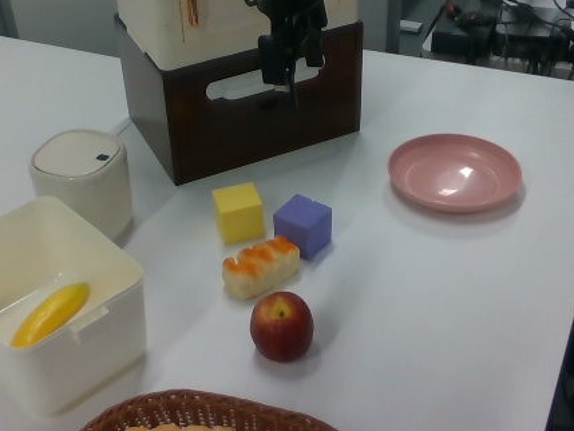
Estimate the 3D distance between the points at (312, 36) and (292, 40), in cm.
8.3
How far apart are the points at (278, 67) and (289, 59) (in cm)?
3.0
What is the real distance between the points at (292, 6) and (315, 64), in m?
0.15
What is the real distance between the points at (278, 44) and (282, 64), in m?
0.03
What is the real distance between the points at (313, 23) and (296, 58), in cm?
6.3
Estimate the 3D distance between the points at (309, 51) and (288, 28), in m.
0.11
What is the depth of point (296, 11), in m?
0.93
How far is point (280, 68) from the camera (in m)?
0.93
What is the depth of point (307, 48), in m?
1.04
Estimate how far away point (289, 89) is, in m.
0.97
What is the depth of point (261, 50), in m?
0.93
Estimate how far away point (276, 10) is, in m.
0.93
